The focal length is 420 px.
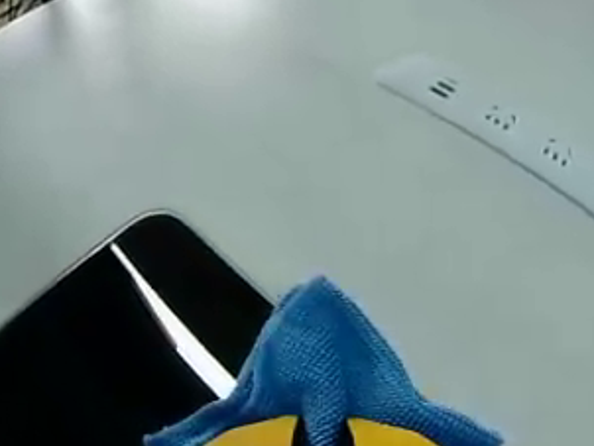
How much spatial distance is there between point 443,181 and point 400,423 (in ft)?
0.430

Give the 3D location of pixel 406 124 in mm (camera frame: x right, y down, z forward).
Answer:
(63, -57, 232)

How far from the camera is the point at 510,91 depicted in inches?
10.19

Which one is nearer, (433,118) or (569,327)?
(569,327)

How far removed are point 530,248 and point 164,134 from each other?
20.6 centimetres

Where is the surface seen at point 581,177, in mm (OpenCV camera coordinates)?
(170, -28, 206)

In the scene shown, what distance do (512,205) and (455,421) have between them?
0.124 metres

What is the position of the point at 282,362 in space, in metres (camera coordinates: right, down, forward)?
(-0.005, 0.043, 0.122)

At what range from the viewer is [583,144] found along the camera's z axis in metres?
0.226

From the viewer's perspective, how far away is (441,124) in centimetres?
23.3

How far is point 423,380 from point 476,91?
20.2 cm

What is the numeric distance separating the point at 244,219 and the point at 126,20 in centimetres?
28.6

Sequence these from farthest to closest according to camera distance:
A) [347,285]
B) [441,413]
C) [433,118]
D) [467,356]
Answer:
[433,118] → [347,285] → [467,356] → [441,413]

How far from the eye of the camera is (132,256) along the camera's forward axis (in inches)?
6.77

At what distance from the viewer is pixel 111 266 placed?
169 millimetres

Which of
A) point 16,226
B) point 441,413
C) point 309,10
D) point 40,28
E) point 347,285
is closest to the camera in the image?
point 441,413

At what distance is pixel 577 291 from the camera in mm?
162

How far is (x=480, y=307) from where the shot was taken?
0.525ft

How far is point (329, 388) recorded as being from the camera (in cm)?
11.6

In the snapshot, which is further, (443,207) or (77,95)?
(77,95)

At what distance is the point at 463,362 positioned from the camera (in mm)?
146

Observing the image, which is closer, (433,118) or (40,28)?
(433,118)

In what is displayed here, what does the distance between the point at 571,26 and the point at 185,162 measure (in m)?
0.437
